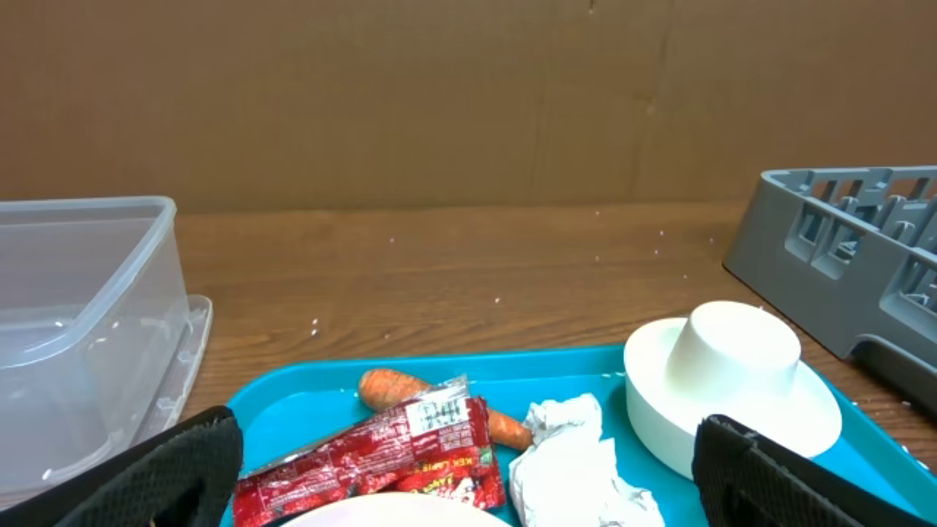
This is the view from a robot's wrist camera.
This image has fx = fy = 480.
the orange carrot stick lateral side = Left
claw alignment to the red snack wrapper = Left: 30 millimeters, down: 137 millimeters
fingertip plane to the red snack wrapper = 121 millimeters
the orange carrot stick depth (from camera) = 304 millimeters
